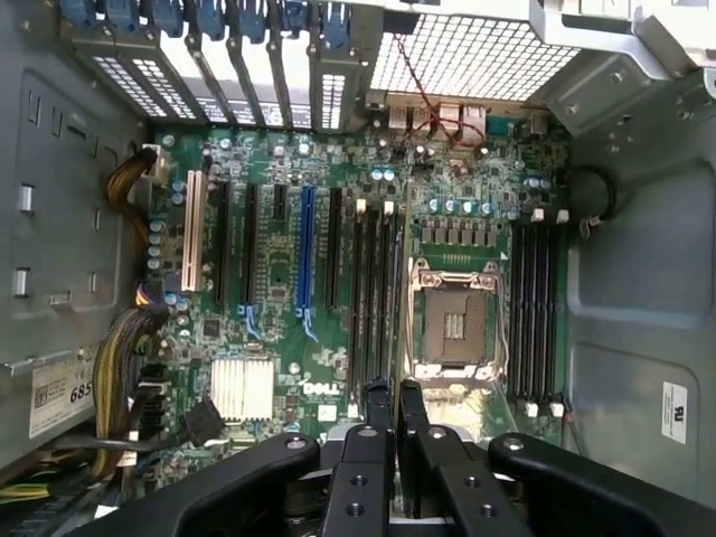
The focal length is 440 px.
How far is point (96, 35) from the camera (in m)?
0.214
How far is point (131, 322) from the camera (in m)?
0.243
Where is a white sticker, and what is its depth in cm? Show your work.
Location: (675, 402)
Opposite edges: (673, 438), (675, 384)
Apparent span = sqrt((675 - 673)**2 + (438 - 384)**2) = 54 px
Physical span ~ 3.0 cm
Depth = focal length * physical span / apparent span = 440 * 3.0 / 54 = 24.4 cm
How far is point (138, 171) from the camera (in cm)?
25.7
